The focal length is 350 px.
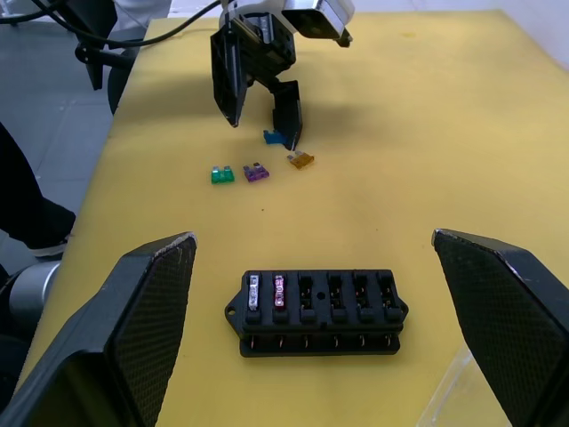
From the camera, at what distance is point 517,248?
7.6 cm

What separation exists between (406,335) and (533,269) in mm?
182

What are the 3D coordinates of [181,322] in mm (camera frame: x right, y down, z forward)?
(-27, 28, 89)

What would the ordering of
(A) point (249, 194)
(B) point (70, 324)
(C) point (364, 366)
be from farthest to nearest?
(A) point (249, 194), (C) point (364, 366), (B) point (70, 324)

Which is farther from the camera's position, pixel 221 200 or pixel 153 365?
pixel 221 200

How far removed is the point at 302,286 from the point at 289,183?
0.379 feet

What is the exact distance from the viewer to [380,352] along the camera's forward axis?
0.701 ft

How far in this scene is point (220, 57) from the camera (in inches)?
11.60

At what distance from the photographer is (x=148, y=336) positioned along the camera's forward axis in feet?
0.222

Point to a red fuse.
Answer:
[277, 291]

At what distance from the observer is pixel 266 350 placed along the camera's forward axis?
0.687 ft

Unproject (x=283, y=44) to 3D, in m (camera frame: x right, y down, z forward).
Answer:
(-0.002, -0.153, 0.313)

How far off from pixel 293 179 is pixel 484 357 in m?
0.244

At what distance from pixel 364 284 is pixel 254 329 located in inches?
2.91

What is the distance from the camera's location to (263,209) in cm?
28.9

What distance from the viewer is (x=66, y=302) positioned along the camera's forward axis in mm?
239

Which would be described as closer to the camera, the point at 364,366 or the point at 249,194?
the point at 364,366

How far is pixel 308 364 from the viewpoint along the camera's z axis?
0.219 metres
